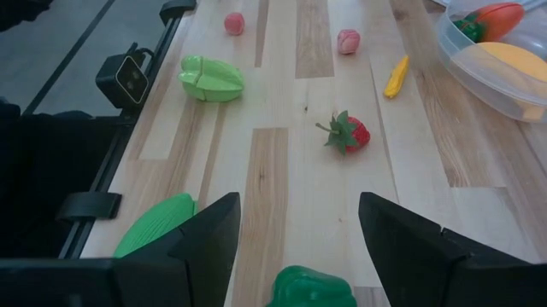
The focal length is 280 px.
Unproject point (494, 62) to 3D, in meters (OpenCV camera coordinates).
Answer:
(0.194, -0.083, 0.241)

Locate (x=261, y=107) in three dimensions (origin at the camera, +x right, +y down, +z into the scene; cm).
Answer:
(-1.4, -5.6, 31.1)

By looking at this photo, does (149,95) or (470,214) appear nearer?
(470,214)

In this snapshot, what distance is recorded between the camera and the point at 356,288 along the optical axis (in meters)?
0.200

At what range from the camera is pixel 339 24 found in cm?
38.0

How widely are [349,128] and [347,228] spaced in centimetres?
8.7

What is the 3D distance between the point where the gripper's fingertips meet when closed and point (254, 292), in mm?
132

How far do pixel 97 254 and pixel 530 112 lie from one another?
1.300 feet

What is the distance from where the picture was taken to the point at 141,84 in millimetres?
330

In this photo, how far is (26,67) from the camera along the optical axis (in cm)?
189.3

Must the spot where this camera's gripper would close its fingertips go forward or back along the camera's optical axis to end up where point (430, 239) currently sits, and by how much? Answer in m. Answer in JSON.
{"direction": "back", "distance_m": 0.042}

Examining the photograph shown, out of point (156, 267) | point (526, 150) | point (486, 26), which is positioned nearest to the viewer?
point (156, 267)

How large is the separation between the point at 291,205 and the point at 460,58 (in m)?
0.212

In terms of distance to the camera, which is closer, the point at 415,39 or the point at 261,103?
the point at 261,103

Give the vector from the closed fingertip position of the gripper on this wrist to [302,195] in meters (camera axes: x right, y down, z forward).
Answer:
(0.014, 0.016, 0.136)

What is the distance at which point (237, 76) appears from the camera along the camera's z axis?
30.5cm

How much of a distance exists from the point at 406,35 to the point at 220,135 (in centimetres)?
26.7

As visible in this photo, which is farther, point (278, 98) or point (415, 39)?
point (415, 39)

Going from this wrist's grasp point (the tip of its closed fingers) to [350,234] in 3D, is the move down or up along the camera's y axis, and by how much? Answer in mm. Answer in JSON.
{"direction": "down", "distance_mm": 44}

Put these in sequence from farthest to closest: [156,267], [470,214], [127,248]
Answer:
1. [470,214]
2. [127,248]
3. [156,267]

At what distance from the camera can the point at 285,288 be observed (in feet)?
0.564

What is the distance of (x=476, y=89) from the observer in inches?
10.52

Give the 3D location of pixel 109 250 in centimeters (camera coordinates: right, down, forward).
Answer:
(-14.3, 8.2, 24.0)

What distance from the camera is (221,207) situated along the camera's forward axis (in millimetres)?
88

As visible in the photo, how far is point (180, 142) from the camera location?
29.7 centimetres

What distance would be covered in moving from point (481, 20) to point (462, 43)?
58mm
